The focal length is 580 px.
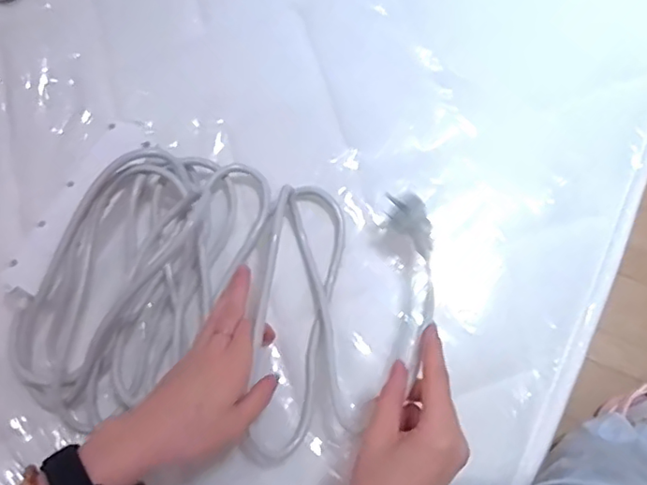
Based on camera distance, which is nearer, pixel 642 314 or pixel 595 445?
pixel 595 445

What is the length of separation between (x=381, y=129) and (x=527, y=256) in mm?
175

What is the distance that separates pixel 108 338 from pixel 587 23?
0.55 metres

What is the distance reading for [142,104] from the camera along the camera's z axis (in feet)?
1.82

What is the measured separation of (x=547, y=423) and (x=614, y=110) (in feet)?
0.97

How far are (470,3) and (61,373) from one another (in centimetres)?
52.2

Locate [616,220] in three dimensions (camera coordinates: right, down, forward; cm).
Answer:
(25.7, -1.9, 51.8)

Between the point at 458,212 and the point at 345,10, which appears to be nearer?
the point at 458,212

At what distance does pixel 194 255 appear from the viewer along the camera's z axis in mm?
500

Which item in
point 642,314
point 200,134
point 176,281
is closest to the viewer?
point 176,281

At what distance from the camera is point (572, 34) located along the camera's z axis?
1.946ft

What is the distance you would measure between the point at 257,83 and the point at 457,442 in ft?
1.24

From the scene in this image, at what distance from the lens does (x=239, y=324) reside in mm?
448

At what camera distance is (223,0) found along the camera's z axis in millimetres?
603

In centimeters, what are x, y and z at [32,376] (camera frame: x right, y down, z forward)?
(-23.9, 11.0, 46.6)

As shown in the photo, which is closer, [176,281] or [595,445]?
[176,281]

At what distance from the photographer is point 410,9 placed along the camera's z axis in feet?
1.95

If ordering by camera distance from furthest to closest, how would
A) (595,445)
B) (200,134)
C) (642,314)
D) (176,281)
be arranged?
1. (642,314)
2. (595,445)
3. (200,134)
4. (176,281)

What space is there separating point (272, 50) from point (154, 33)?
0.411ft

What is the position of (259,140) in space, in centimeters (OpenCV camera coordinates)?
(-6.0, -9.6, 54.5)

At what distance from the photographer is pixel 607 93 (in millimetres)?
563

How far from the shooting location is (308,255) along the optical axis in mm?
502

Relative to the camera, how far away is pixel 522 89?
0.56m
